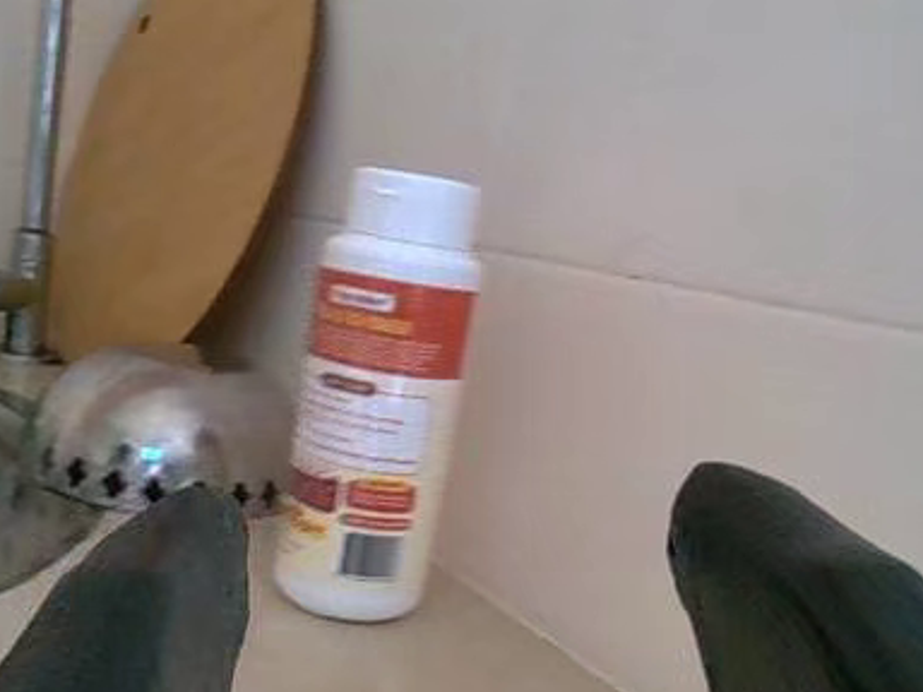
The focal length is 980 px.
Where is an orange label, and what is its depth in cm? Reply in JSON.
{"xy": [385, 325], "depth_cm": 28.8}
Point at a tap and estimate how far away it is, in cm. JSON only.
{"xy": [10, 289], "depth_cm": 58.7}
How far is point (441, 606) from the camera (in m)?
0.335
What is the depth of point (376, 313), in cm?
28.9
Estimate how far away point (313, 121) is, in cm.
48.0
